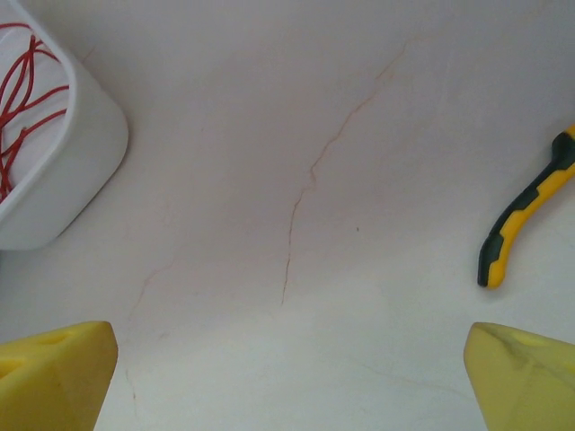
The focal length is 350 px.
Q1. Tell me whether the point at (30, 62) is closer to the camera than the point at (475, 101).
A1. Nope

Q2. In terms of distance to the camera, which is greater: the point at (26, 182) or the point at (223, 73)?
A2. The point at (223, 73) is deeper.

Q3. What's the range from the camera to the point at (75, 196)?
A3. It's roughly 0.255 m from the lens.

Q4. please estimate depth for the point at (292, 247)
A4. It's 0.222 m away.

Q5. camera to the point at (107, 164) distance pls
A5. 0.260 m.

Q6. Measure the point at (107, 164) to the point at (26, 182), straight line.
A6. 0.055 m or so.

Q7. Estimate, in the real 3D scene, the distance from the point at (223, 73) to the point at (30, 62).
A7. 0.195 m

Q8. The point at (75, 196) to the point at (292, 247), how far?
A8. roughly 0.165 m

